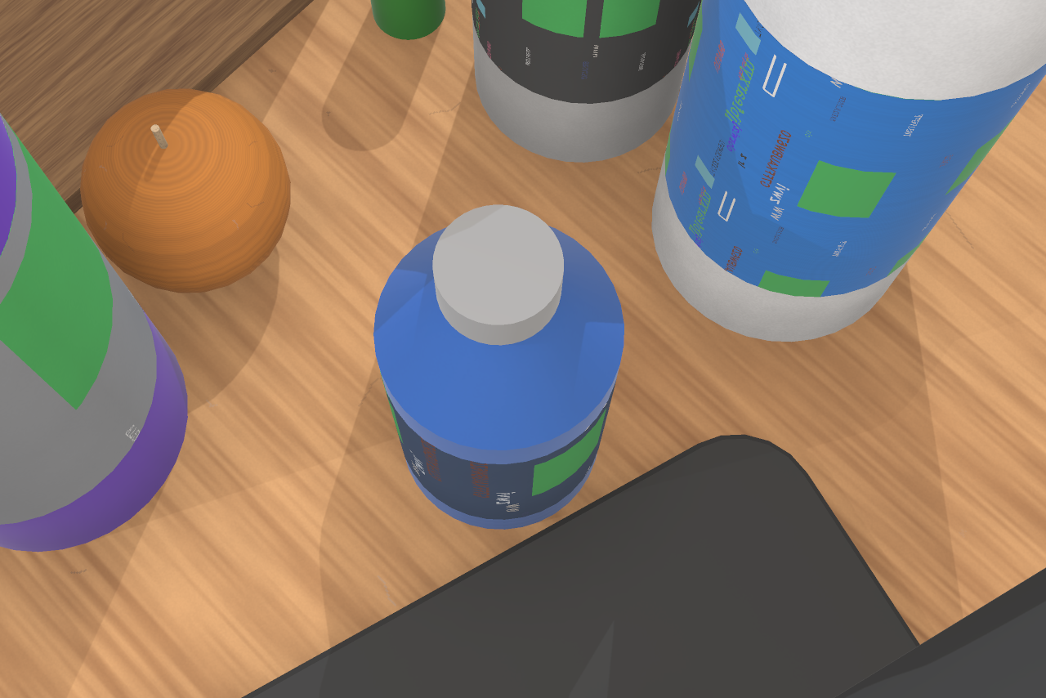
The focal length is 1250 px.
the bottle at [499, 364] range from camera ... 11.8 inches
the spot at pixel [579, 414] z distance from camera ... 12.4 inches
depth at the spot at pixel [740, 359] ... 16.7 inches
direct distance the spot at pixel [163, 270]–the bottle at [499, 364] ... 5.6 inches
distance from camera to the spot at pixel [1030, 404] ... 16.5 inches
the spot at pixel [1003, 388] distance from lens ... 16.6 inches
